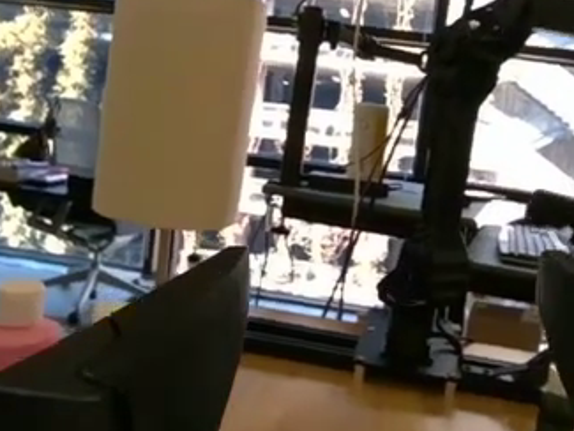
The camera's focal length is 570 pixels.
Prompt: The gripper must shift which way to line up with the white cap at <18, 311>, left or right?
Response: left

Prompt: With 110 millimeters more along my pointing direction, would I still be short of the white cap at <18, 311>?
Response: yes

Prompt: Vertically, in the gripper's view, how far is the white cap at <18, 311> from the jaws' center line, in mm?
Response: 142 millimeters down

